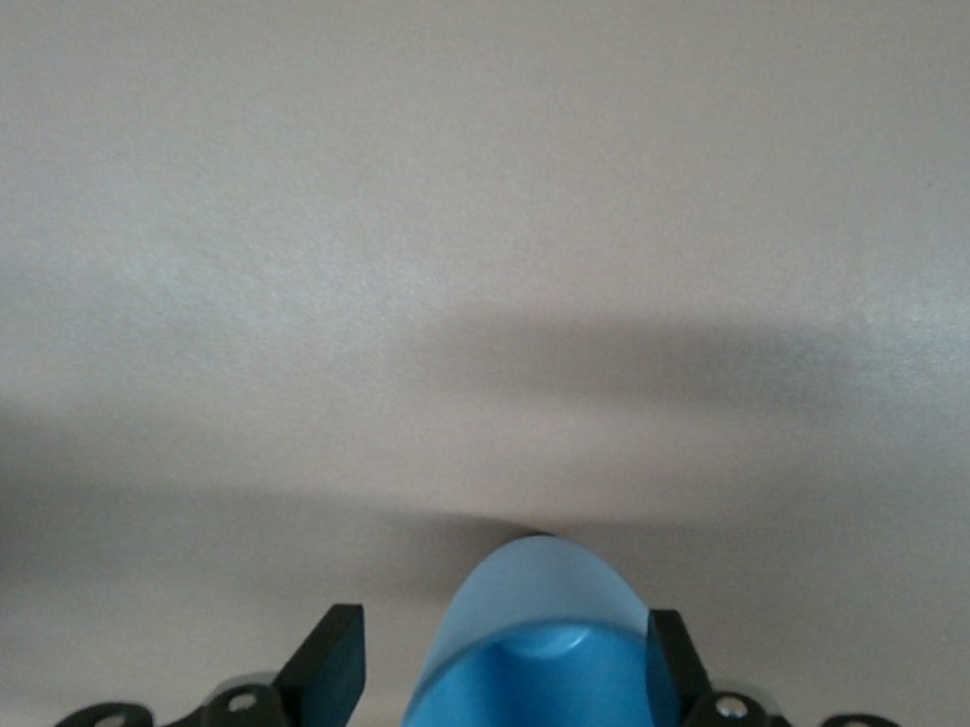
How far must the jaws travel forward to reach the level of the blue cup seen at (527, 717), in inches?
About 2.0in
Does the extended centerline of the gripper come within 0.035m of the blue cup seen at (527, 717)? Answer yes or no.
No
